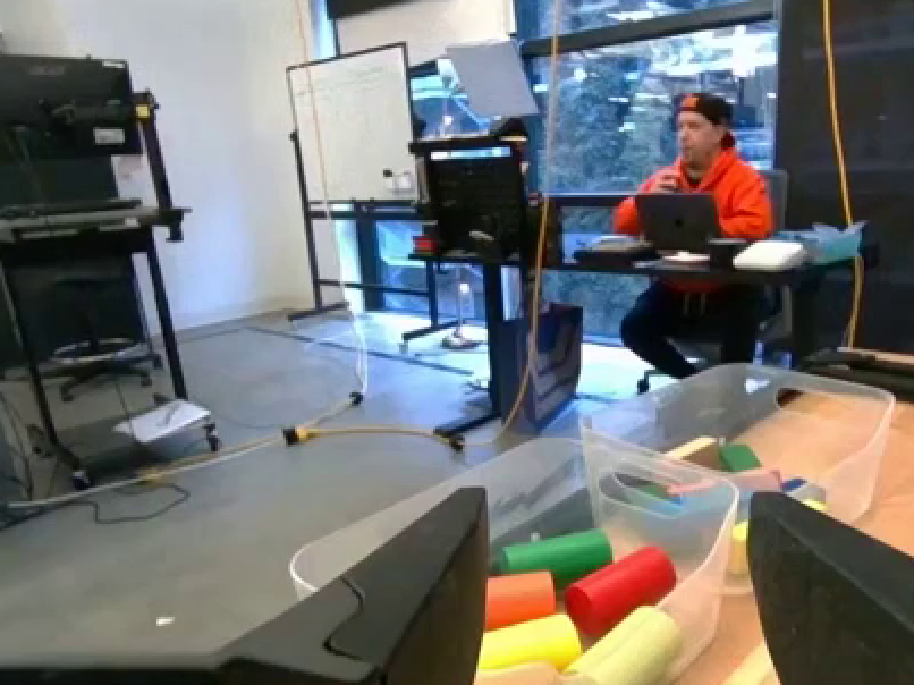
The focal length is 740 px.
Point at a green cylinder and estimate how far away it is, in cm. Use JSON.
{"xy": [570, 554], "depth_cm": 41.1}
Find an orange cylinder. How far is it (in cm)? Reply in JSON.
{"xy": [520, 593], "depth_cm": 37.8}
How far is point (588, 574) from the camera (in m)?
0.393
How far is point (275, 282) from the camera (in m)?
4.876
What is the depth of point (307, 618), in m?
0.067
